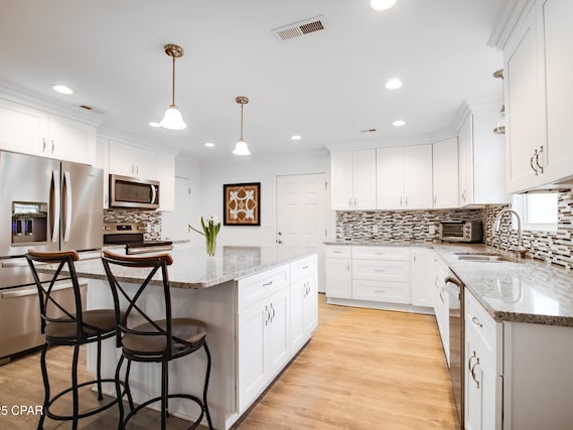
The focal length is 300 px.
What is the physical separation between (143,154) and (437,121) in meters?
3.83

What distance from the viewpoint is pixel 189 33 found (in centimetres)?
191

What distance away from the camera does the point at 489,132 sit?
2938 millimetres

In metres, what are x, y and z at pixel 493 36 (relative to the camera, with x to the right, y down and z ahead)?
(1.27, -1.09, 1.84)

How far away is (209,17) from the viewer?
5.77 ft

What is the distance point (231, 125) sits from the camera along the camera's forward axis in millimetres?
3733

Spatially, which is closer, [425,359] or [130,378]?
[130,378]

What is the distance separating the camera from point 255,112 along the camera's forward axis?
327cm

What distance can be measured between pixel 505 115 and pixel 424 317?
2.68 metres

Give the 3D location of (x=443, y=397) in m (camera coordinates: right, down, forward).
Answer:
(1.05, 1.22, 2.02)

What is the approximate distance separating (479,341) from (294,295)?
58.5 inches

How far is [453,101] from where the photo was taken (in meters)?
2.94

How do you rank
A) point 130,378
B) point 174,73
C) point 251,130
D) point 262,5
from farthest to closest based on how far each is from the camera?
point 251,130 → point 174,73 → point 130,378 → point 262,5

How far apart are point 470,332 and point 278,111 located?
264cm

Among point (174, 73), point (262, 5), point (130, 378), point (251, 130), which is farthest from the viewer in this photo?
point (251, 130)

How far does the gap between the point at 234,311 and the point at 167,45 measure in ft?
5.75

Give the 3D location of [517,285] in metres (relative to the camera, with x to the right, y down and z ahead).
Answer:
(1.04, 0.32, 1.35)

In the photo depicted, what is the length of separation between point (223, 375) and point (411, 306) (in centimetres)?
302

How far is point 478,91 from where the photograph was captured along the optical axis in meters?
2.70

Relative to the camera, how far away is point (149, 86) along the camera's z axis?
2.66 m

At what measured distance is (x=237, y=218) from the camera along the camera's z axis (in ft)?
18.4

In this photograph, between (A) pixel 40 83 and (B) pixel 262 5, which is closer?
(B) pixel 262 5
